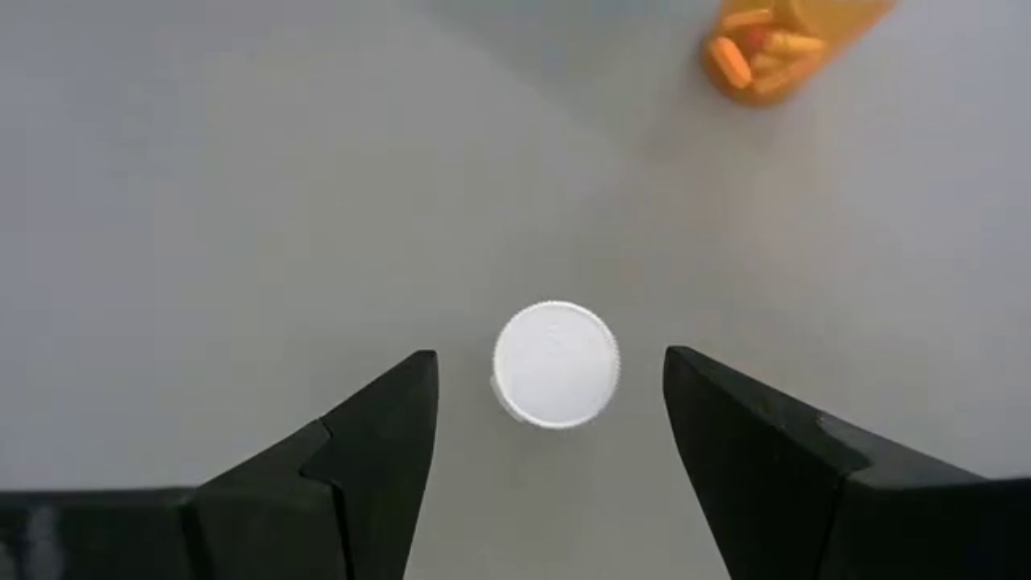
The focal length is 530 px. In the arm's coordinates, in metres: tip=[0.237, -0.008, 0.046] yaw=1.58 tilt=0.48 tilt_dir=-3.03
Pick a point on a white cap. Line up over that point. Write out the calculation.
White cap: at (554, 366)
Where the gripper would land: (563, 375)
Error right in the image ≈ -0.002 m
Error up in the image ≈ 0.002 m
Image right, in the arm's axes = (cos(yaw), sin(yaw)) = (cos(1.58), sin(1.58)) = (-0.009, 1.000)
Image up, in the arm's axes = (-sin(yaw), cos(yaw)) = (-1.000, -0.009)
Move = error right × image right + error up × image up = -0.002 × (-0.009, 1.000) + 0.002 × (-1.000, -0.009) = (-0.002, -0.002) m
Target = tip + move = (0.237, -0.008) + (-0.002, -0.002) = (0.235, -0.010) m
Length of the move = √((-0.002)² + (-0.002)²) = 0.003 m
Lined up already (within 0.02 m)? 0.003 < 0.02, so yes
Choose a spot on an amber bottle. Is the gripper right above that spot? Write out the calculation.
Amber bottle: at (774, 39)
Where the gripper would land: (563, 375)
Error right in the image ≈ 0.068 m
Error up in the image ≈ 0.101 m
Image right, in the arm's axes = (cos(yaw), sin(yaw)) = (cos(1.58), sin(1.58)) = (-0.009, 1.000)
Image up, in the arm's axes = (-sin(yaw), cos(yaw)) = (-1.000, -0.009)
Move = error right × image right + error up × image up = 0.068 × (-0.009, 1.000) + 0.101 × (-1.000, -0.009) = (-0.102, 0.067) m
Target = tip + move = (0.237, -0.008) + (-0.102, 0.067) = (0.135, 0.059) m
Length of the move = √((-0.102)² + 0.067²) = 0.122 m
Lined up (within 0.02 m)? 0.122 ≥ 0.02, so no
